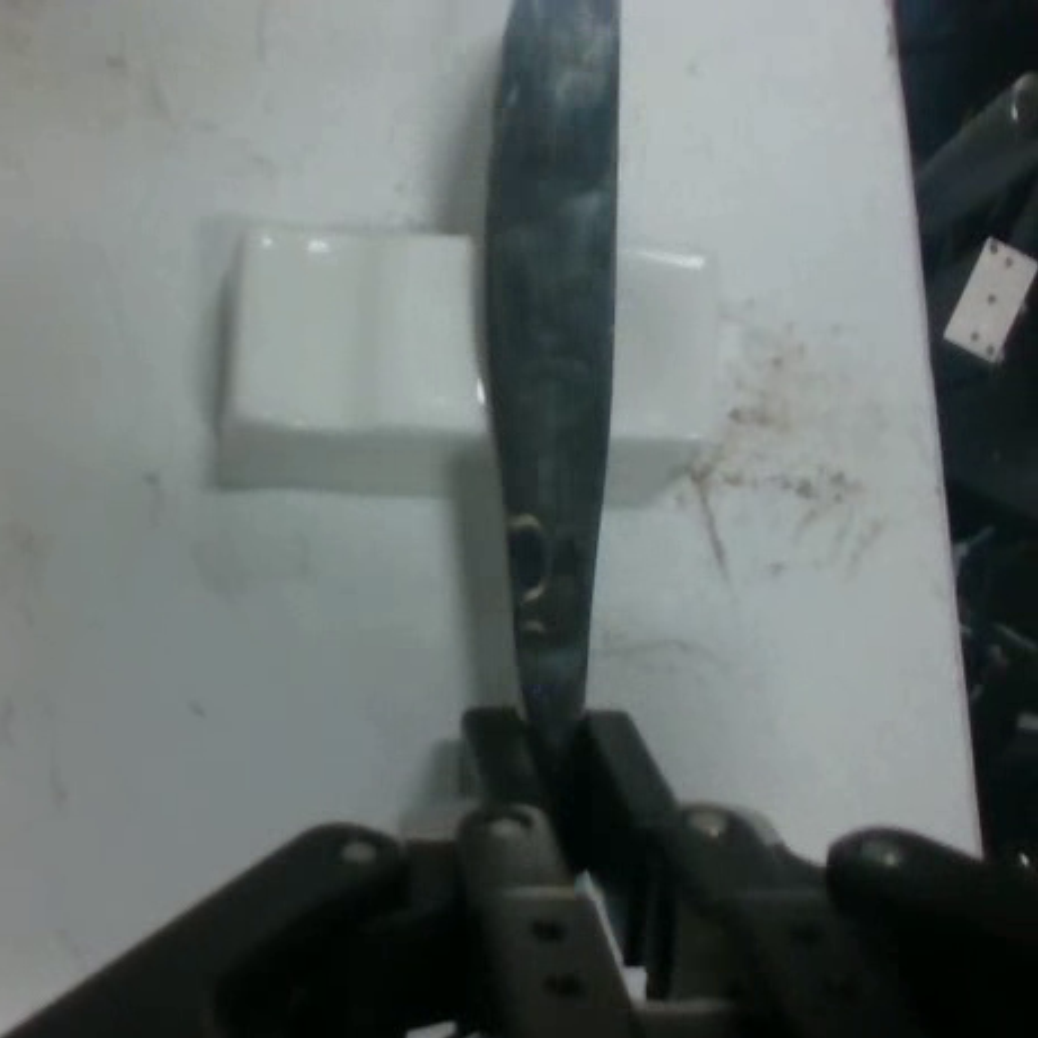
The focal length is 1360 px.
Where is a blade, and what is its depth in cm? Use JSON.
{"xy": [555, 122], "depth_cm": 18.2}
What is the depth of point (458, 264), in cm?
19.9
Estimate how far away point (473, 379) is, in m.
0.196
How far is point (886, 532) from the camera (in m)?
0.212
